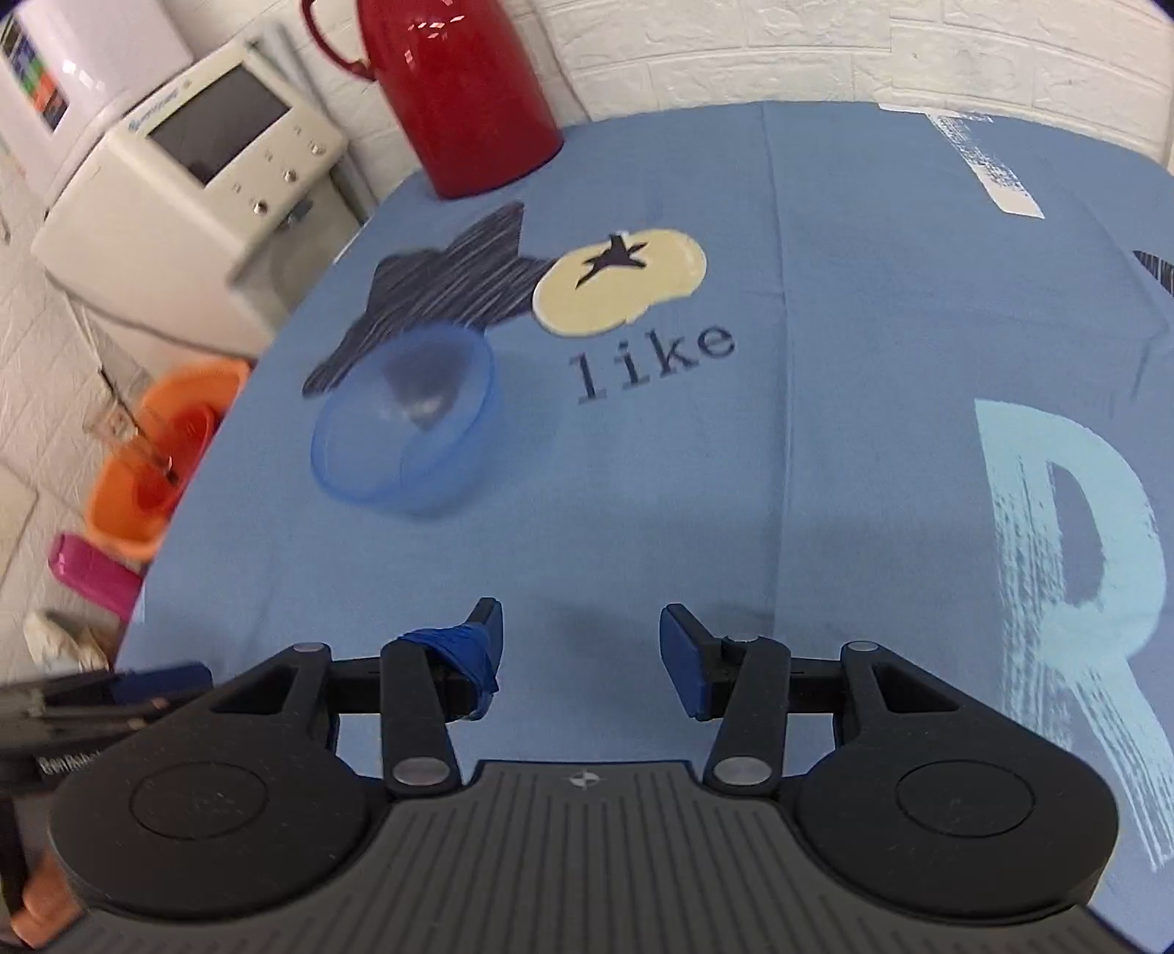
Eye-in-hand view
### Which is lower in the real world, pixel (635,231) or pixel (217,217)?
Pixel (635,231).

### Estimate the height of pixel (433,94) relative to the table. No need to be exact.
Approx. 11 cm.

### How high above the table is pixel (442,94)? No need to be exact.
Approx. 10 cm.

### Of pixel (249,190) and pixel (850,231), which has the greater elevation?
Pixel (249,190).

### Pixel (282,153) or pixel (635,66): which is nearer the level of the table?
Pixel (635,66).

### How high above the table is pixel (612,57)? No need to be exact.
Approx. 7 cm.

